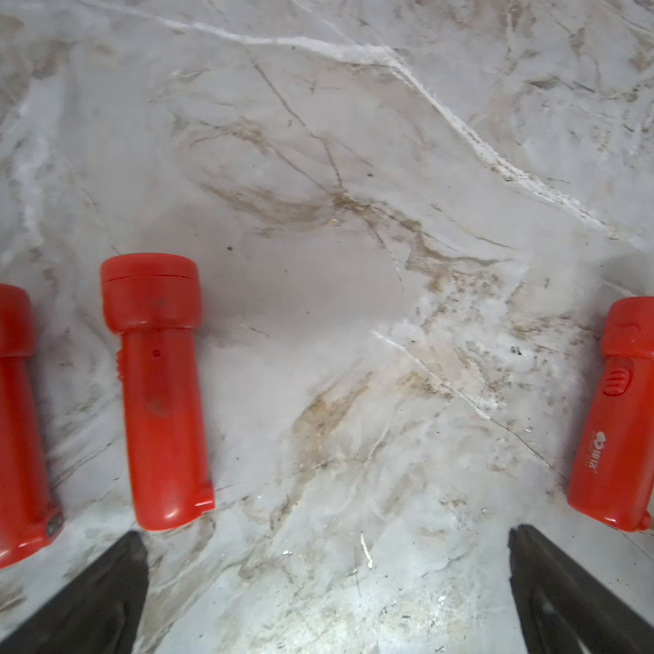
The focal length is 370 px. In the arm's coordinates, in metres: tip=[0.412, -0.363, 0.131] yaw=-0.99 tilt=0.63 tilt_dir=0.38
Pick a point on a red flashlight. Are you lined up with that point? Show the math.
Red flashlight: pixel (152, 289)
Where the gripper would land if lowered vertically: (298, 467)
Error right in the image ≈ -0.070 m
Error up in the image ≈ 0.083 m
Image right, in the arm's axes = (cos(yaw), sin(yaw)) = (cos(-0.99), sin(-0.99)) = (0.549, -0.836)
Image up, in the arm's axes = (-sin(yaw), cos(yaw)) = (0.836, 0.549)
Move = error right · image right + error up · image up = -0.070 · (0.549, -0.836) + 0.083 · (0.836, 0.549) = (0.031, 0.104) m
Target = tip + move = (0.412, -0.363) + (0.031, 0.104) = (0.443, -0.259) m
Length of the move = √(0.031² + 0.104²) = 0.109 m
Lined up (within 0.02 m)? 0.109 ≥ 0.02, so no
